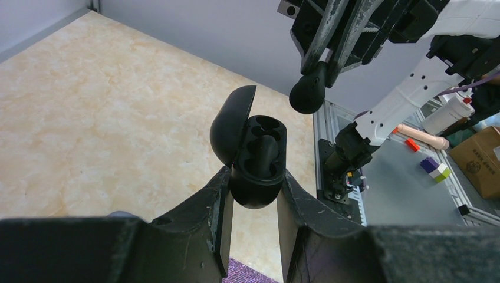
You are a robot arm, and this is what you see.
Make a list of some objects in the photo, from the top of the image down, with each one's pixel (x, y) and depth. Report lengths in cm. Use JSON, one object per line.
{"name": "white plastic bottle", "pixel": [458, 107], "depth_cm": 95.4}
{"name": "red block", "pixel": [410, 142], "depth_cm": 90.9}
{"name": "purple and green block", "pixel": [439, 172], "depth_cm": 82.5}

